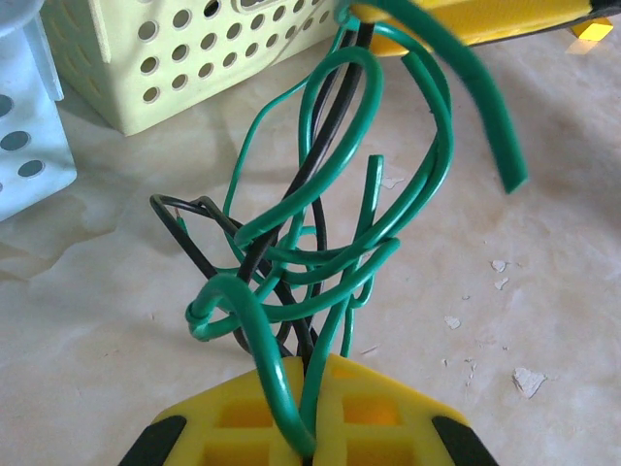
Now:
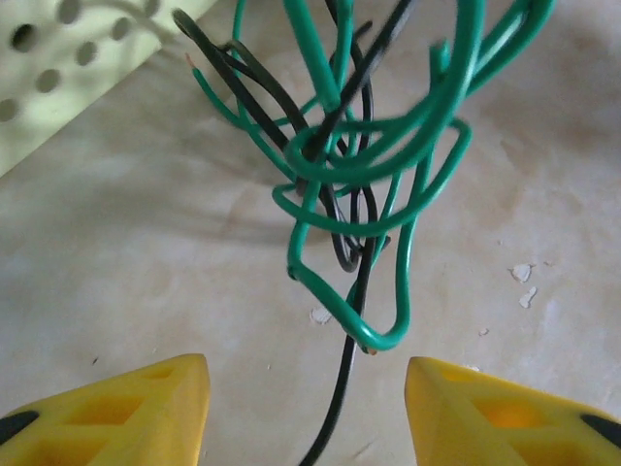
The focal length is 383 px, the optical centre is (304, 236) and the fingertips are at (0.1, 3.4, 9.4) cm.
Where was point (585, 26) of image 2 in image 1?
[567, 114]
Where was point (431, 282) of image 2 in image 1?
[431, 256]
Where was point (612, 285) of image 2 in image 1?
[566, 290]
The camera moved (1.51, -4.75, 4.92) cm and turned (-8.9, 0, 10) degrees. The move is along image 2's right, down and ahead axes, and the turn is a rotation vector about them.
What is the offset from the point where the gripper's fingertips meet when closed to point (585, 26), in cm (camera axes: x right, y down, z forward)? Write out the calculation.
In image 1: (567, 114)
Lens distortion: small
Without the rotation = (567, 114) rotated by (8.9, 0, -10) degrees = (554, -4)
Parallax in x = 554 - 585 = -31 px
Pixels from centre = 554 - 304 = 250 px
Depth = (focal length * move right - pixels from centre * move ahead) / parallax = (383 * 1.51 - 250 * 4.92) / (-31) = (578.33 - 1230) / (-31) = -651.67 / (-31) = 21.0 cm
Right of the camera ≈ 15.6 cm
Down from the camera ≈ -11.6 cm
From the fingertips = (right, down, depth) - fingertips = (15.6, -11.6, 21.0) - (0.1, 3.4, 9.4) = (15.5, -15.0, 11.6) cm
Between the fingers? no
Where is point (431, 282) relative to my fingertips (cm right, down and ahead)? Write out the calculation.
In image 1: (431, 256)
Lens distortion: small
Without the rotation = (431, 256) rotated by (8.9, 0, -10) degrees = (428, 174)
Parallax in y = 174 - 282 = -108 px
Pixels from centre = 174 - 236 = -62 px
Depth = (focal length * move down - pixels from centre * move ahead) / parallax = (383 * (-4.75) - (-62) * 4.92) / (-108) = (-1819.25 - (-305.04)) / (-108) = -1514.21 / (-108) = 14.0 cm
Right of the camera = (x - centre x) * depth / focal length = (431 - 304) * 14.0 / 383 = 4.6 cm
Down from the camera = (y - centre y) * depth / focal length = (282 - 236) * 14.0 / 383 = 1.7 cm
From the fingertips = (right, down, depth) - fingertips = (4.6, 1.7, 14.0) - (0.1, 3.4, 9.4) = (4.5, -1.7, 4.6) cm
Between the fingers? no
